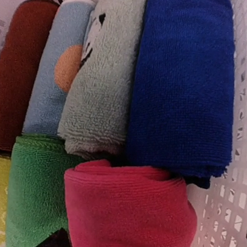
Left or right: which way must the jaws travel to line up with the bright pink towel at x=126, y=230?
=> Left.
